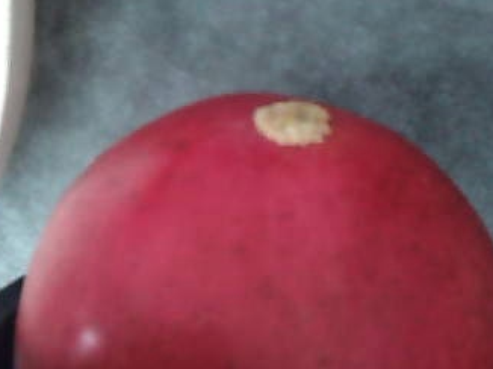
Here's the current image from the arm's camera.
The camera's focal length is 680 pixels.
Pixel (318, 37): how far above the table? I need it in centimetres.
Roughly 0.0 centimeters.
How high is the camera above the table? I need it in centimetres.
Roughly 13.7 centimeters.
